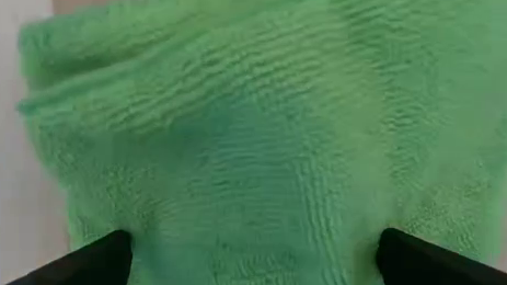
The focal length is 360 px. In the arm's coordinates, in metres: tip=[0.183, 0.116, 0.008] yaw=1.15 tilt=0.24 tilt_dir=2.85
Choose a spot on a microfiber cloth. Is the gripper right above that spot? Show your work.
Microfiber cloth: pixel (261, 175)
Spot straight below the gripper: (263, 244)
Error right in the picture ≈ -0.001 m
Error up in the picture ≈ 0.022 m
Picture right, in the arm's axes = (cos(yaw), sin(yaw)) = (cos(1.15), sin(1.15)) = (0.408, 0.913)
Picture up, in the arm's axes = (-sin(yaw), cos(yaw)) = (-0.913, 0.408)
Move = error right × picture right + error up × picture up = -0.001 × (0.408, 0.913) + 0.022 × (-0.913, 0.408) = (-0.020, 0.008) m
Goal = tip + move = (0.183, 0.116) + (-0.020, 0.008) = (0.163, 0.124) m
Distance to move = √((-0.020)² + 0.008²) = 0.022 m
Lined up (within 0.02 m)? 0.022 ≥ 0.02, so no
